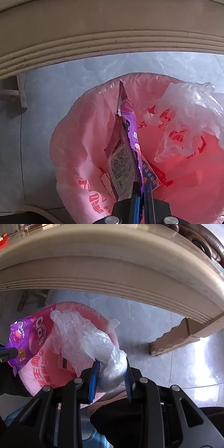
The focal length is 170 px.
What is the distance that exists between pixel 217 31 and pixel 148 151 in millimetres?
326

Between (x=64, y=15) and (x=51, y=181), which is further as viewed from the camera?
(x=51, y=181)

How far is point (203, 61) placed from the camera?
0.650m

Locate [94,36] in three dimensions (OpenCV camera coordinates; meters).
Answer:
(-0.017, -0.068, 0.146)

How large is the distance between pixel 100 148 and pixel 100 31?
0.241 metres

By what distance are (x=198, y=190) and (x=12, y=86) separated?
64.6 cm

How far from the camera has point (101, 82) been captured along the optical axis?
0.578m

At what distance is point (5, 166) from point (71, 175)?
0.384m

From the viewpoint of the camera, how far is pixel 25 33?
0.375ft

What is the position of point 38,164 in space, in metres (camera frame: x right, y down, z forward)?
(-0.218, 0.142, 0.457)

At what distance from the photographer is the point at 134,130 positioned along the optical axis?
0.433 ft

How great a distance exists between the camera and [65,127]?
0.215 m

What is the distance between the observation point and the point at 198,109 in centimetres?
14.3

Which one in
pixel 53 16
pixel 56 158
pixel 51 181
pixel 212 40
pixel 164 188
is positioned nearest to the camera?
pixel 53 16

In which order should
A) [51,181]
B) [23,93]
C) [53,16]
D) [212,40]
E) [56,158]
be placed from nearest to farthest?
[53,16] < [212,40] < [56,158] < [51,181] < [23,93]

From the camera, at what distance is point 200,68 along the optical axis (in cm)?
63.2

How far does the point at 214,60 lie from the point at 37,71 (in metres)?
0.735

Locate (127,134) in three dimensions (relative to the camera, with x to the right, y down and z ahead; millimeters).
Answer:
(12, 17, 131)

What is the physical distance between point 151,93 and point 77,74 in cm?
37.7

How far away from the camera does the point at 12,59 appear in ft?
0.463

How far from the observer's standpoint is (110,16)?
0.122 meters

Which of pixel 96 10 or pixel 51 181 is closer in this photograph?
pixel 96 10

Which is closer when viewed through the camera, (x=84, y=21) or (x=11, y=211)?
(x=84, y=21)
